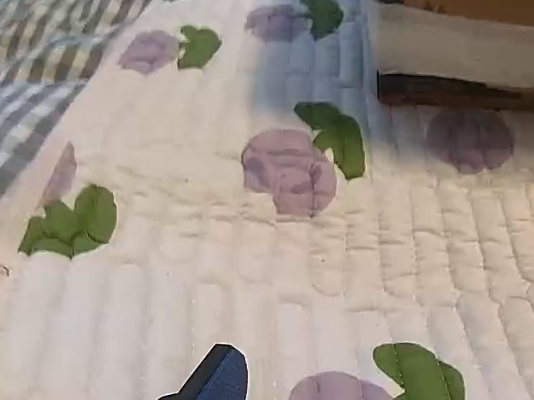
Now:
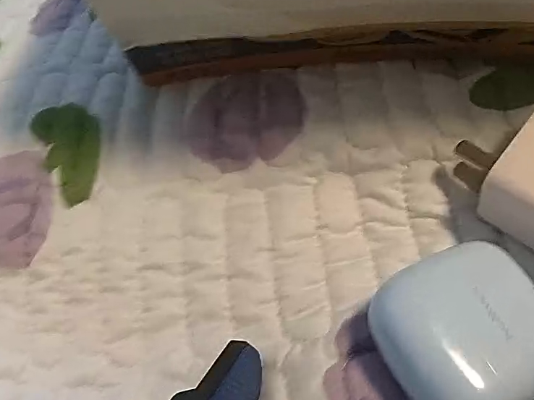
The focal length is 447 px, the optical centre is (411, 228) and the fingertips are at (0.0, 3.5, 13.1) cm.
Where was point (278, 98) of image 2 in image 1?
[492, 128]
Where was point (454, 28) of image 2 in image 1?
out of view
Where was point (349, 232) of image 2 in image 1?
out of view
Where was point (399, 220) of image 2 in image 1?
out of view
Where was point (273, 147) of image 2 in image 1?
[494, 161]
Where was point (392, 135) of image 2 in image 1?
out of view
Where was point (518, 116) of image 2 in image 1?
out of view
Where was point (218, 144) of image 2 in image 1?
[455, 154]
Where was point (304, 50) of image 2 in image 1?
[507, 99]
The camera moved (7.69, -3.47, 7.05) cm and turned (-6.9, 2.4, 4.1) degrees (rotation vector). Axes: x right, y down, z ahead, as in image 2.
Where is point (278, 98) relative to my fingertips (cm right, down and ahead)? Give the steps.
In image 1: (492, 128)
Lens distortion: large, but it has little effect on this depth
Without the rotation = (492, 128) rotated by (6.9, -2.4, -4.1) degrees = (466, 65)
Parallax in x = 466 - 278 = 188 px
Pixels from centre = 466 - 411 = 55 px
Depth = (focal length × move right - pixels from centre × move ahead) / parallax = (447 × 7.69 - 55 × 7.05) / 188 = (3437.43 - 387.75) / 188 = 3049.68 / 188 = 16.2 cm
Right of the camera ≈ -5.2 cm
Down from the camera ≈ -5.0 cm
Offset = (right, down, depth) - fingertips = (-5.2, -5.0, 16.2) - (0.0, 3.5, 13.1) = (-5.2, -8.5, 3.1) cm
Between the fingers? no
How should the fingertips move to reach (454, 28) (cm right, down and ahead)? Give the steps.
In image 1: out of view, so can't triangulate
Depth by eye ≈ 14.2 cm
Right of the camera ≈ 1.5 cm
Down from the camera ≈ -6.9 cm
Offset = (right, down, depth) - fingertips = (1.5, -6.9, 14.2) - (0.0, 3.5, 13.1) = (1.5, -10.4, 1.1) cm
Between the fingers? no
